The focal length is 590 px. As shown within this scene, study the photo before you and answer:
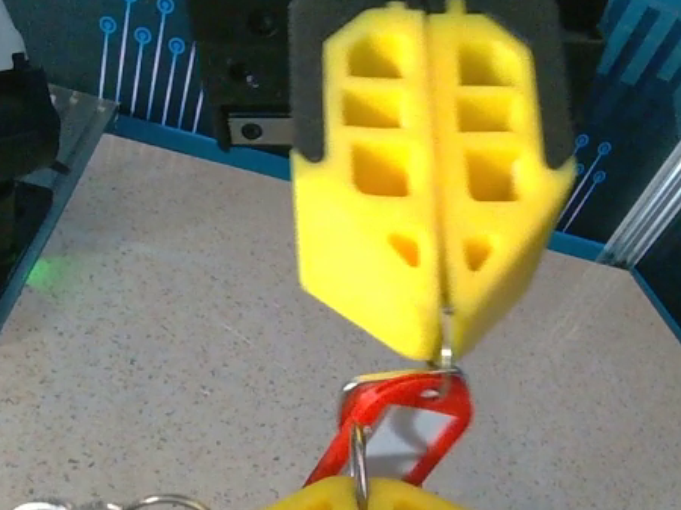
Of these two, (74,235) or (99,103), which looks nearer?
(74,235)

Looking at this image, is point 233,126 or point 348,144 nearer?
point 348,144

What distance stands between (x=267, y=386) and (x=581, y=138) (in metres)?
0.572

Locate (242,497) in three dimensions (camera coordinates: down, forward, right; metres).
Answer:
(0.151, 0.361, -0.061)

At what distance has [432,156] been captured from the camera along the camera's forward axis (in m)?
0.104

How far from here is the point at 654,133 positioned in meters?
0.791

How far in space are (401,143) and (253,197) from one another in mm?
555

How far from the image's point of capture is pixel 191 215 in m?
0.581

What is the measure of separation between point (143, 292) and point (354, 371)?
18.2cm

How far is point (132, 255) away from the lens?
0.508 m

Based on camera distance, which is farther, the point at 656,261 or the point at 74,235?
the point at 656,261

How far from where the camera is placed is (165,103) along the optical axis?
0.720 m

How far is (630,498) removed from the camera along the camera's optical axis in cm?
46.8

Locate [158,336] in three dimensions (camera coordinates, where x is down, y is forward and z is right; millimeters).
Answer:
(61, 443, -136)

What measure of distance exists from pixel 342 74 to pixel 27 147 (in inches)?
13.20

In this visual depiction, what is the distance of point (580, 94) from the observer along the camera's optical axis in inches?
6.21

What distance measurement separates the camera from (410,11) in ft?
0.381
